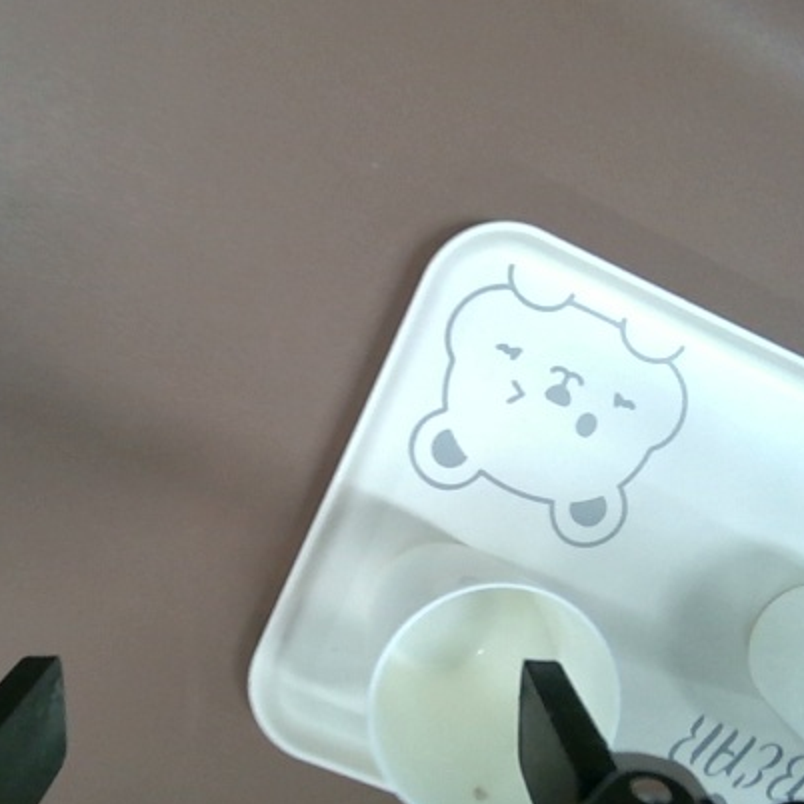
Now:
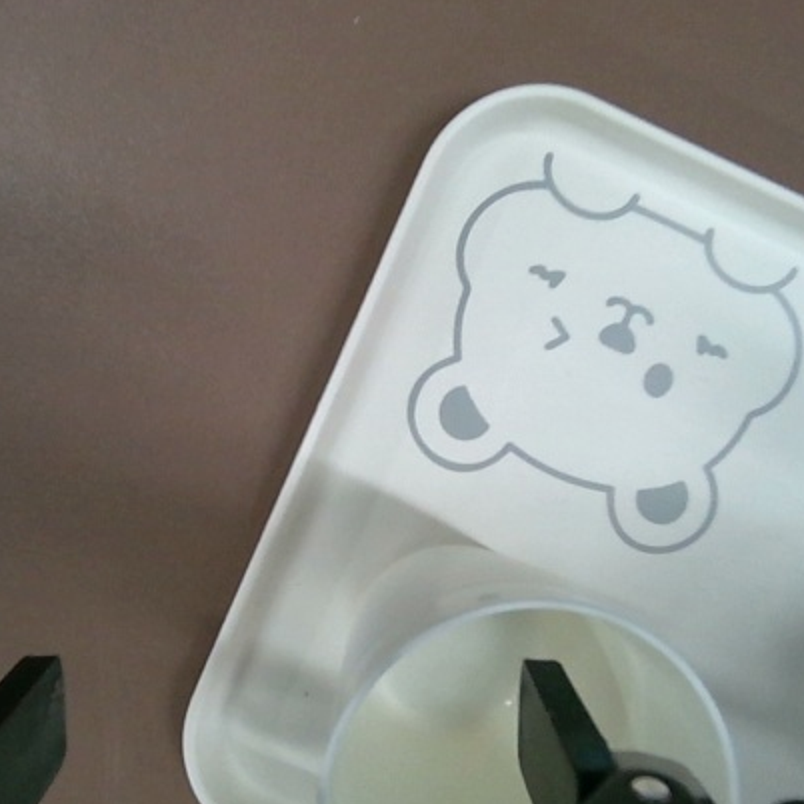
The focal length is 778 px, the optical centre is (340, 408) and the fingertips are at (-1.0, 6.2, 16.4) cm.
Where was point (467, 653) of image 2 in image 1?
[450, 617]
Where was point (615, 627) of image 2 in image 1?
[553, 601]
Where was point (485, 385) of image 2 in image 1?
[464, 428]
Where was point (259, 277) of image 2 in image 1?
[303, 349]
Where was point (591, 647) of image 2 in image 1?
[534, 612]
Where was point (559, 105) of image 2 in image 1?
[521, 235]
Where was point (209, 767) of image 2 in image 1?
[267, 701]
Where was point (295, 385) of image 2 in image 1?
[328, 427]
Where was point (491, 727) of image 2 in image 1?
[469, 670]
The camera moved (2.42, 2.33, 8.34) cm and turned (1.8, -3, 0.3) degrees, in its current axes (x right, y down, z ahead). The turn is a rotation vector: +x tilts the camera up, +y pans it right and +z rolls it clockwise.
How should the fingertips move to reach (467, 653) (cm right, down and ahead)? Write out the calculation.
In image 1: (450, 617)
Lens distortion: small
Corrected for the turn = (450, 617) rotated by (-1.8, 3, -0.3) degrees = (494, 645)
Shift in x = 494 - 467 = 27 px
Pixels from centre = 494 - 340 = 154 px
Depth = (focal length × move right - pixels from centre × move ahead) / shift = (778 × 2.42 - 154 × 8.34) / 27 = (1882.76 - 1284.36) / 27 = 598.4 / 27 = 22.2 cm
Right of the camera = (x - centre x) × depth / focal length = (467 - 340) × 22.2 / 778 = 3.6 cm
Down from the camera = (y - centre y) × depth / focal length = (653 - 408) × 22.2 / 778 = 7.0 cm
Offset = (right, down, depth) - fingertips = (3.6, 7.0, 22.2) - (-1.0, 6.2, 16.4) = (4.6, 0.8, 5.8) cm
Between the fingers? no
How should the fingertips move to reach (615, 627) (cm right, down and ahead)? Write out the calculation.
In image 1: (553, 601)
Lens distortion: small, but the parallax is too slight for a reliable depth
Depth by eye ≈ 19.4 cm
Right of the camera = (x - centre x) × depth / focal length = (615 - 340) × 19.4 / 778 = 6.9 cm
Down from the camera = (y - centre y) × depth / focal length = (627 - 408) × 19.4 / 778 = 5.5 cm
Offset = (right, down, depth) - fingertips = (6.9, 5.5, 19.4) - (-1.0, 6.2, 16.4) = (7.9, -0.7, 3.0) cm
Between the fingers? no
